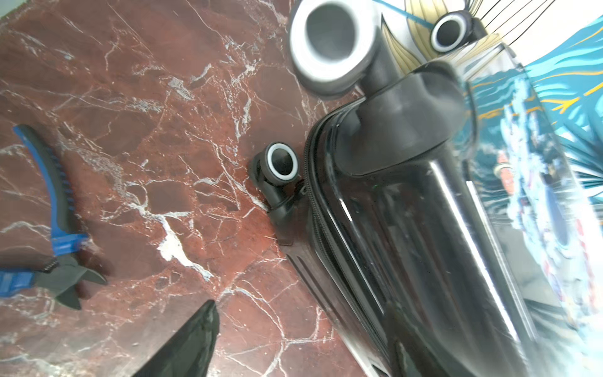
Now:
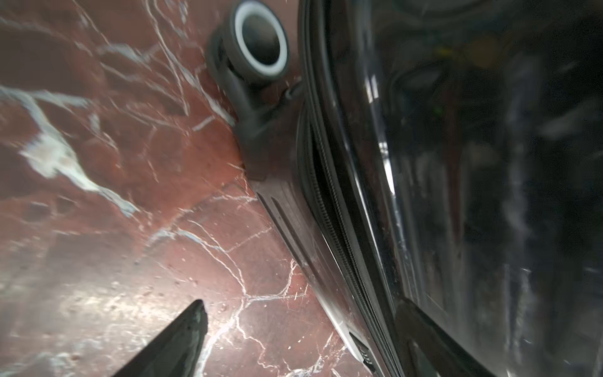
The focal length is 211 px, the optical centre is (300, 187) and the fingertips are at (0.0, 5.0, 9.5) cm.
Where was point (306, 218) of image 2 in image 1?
[322, 269]
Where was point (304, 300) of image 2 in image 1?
[332, 343]
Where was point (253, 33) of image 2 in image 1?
[277, 157]
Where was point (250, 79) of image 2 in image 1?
[277, 184]
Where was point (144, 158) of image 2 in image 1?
[216, 241]
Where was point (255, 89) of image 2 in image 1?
[279, 187]
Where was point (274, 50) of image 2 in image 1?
[289, 165]
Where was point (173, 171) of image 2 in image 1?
[232, 246]
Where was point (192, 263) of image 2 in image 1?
[246, 312]
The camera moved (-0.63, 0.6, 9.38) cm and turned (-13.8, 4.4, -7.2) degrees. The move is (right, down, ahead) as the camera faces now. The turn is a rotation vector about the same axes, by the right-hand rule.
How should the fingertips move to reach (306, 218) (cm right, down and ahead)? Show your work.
In image 1: (322, 269)
Lens distortion: small
Corrected for the turn = (322, 269) rotated by (13.8, -4.4, 7.2) degrees = (298, 215)
Parallax in x = 298 - 306 = -8 px, too small to triangulate
Depth by eye: about 13.4 cm
Right of the camera: about 0.4 cm
Down from the camera: about 1.8 cm
From the fingertips = (right, down, depth) - fingertips = (0.4, 1.8, 13.4) - (0.0, 5.0, 9.5) = (0.4, -3.2, 3.9) cm
Between the fingers? no
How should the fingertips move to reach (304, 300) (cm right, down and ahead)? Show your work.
In image 1: (332, 343)
Lens distortion: small, but non-square pixels can throw off triangulation
Depth by eye: about 27.2 cm
Right of the camera: about 0.5 cm
Down from the camera: about 13.6 cm
From the fingertips = (right, down, depth) - fingertips = (0.5, 13.6, 27.2) - (0.0, 5.0, 9.5) = (0.5, 8.6, 17.7) cm
Between the fingers? no
